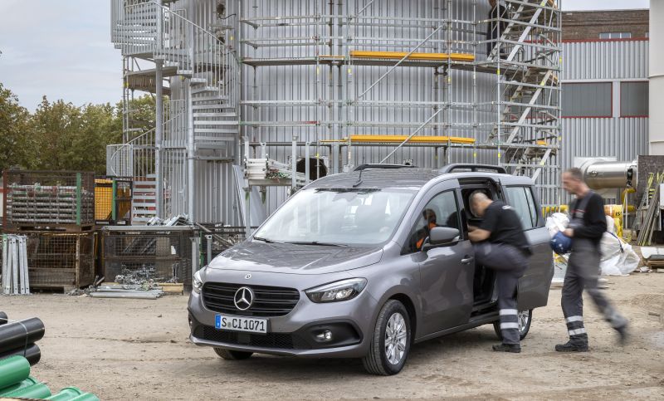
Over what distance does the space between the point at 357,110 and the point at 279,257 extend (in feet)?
53.0

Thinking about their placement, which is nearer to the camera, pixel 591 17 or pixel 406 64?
pixel 406 64

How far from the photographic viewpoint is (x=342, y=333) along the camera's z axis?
782 cm

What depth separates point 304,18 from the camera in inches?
945

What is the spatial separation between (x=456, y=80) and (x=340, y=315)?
60.0 ft

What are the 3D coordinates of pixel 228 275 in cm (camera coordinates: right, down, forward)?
(-96, 70, 817)

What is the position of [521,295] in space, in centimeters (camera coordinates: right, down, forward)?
(217, 109, 1004)

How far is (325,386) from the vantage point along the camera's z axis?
7.84 meters

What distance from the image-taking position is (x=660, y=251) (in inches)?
866

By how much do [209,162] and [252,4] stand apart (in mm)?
4606

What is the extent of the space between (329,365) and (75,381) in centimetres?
245

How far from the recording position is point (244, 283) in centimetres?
802

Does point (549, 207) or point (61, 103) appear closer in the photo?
point (549, 207)

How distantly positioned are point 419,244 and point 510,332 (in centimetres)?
169

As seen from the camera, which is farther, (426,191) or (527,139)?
(527,139)

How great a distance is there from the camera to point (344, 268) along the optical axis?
7.96 meters

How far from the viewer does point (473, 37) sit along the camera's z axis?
25.5 metres

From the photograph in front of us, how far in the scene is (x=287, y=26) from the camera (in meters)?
24.3

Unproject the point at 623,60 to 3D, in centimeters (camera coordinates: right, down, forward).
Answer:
(1396, -671, 4191)

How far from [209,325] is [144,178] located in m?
20.2

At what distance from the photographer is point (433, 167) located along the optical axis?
24594mm

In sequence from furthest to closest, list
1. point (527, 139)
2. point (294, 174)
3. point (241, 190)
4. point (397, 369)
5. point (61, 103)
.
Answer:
1. point (61, 103)
2. point (527, 139)
3. point (241, 190)
4. point (294, 174)
5. point (397, 369)

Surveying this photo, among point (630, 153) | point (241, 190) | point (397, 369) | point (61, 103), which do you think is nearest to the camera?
point (397, 369)
